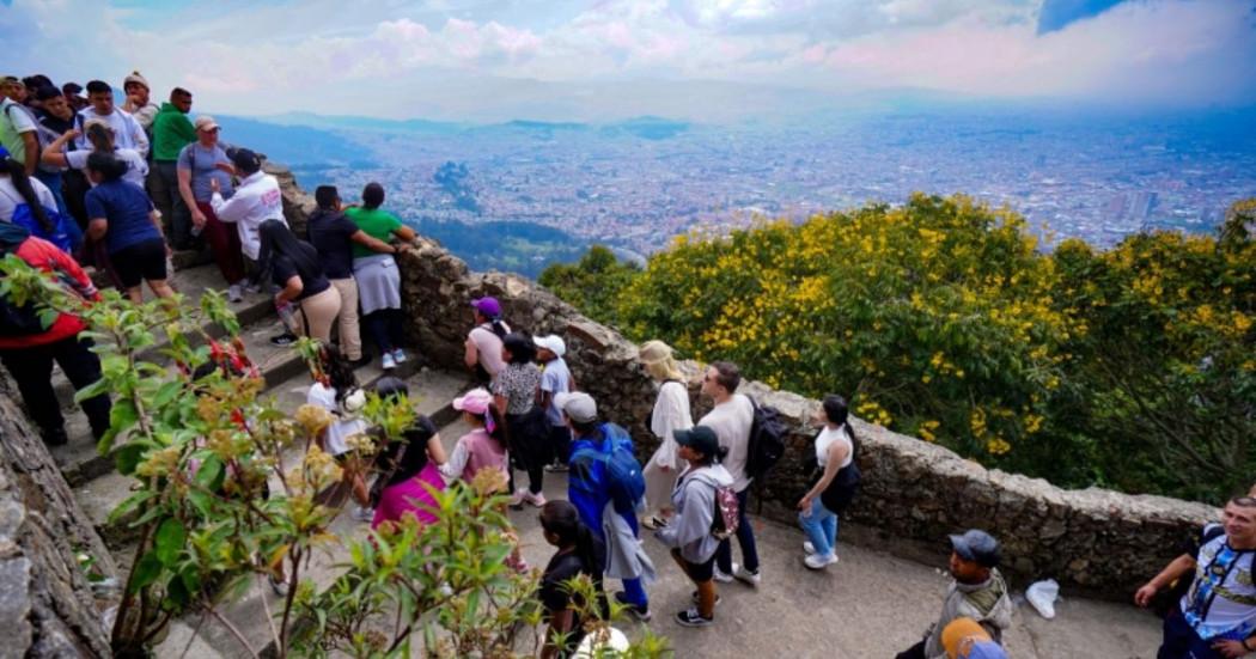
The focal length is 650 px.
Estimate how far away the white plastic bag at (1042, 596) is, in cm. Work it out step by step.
Endpoints: (1047, 579), (1047, 619)
Actual span ~ 33.4 cm
Apparent span = 619 - 579 = 40 px
Distance = focal length * actual span / apparent span = 650 * 33.4 / 40 = 542.8 cm
